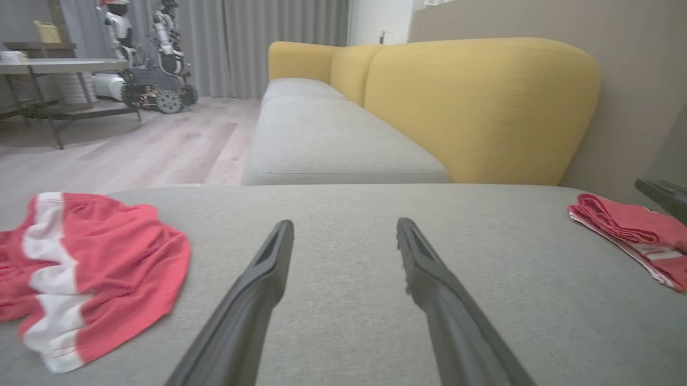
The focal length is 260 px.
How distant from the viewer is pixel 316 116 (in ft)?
3.255

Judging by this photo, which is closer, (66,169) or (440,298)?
(440,298)

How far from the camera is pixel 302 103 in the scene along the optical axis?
48.59 inches

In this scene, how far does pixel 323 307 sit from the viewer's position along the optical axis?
0.239m

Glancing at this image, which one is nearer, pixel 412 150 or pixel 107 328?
pixel 107 328

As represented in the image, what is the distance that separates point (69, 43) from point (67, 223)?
3.028 meters

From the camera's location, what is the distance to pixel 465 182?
0.744m

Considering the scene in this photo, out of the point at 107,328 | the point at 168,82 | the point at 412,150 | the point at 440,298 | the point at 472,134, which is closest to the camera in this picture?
the point at 440,298

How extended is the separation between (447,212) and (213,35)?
11.823 feet

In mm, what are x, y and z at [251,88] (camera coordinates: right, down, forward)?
(-1153, -1489, 3310)

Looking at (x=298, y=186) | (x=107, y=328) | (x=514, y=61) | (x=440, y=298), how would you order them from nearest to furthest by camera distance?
1. (x=440, y=298)
2. (x=107, y=328)
3. (x=298, y=186)
4. (x=514, y=61)

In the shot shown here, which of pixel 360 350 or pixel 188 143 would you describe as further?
pixel 188 143

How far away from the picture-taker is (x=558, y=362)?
0.214 m

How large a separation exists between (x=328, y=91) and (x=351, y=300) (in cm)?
180.4

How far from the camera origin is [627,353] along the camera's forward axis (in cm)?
22.5

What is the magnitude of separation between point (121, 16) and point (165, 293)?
3.605 meters

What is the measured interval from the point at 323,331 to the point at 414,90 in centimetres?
99.7

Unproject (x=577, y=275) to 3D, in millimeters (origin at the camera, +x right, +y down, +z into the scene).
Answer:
(280, 84, 303)

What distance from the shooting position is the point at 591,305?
0.265 meters

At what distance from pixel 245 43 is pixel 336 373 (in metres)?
3.701

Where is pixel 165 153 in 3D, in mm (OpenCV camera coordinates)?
(-1034, -306, 1511)

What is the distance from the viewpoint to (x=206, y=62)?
305.7cm

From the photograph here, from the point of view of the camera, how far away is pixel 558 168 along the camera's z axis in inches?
28.31
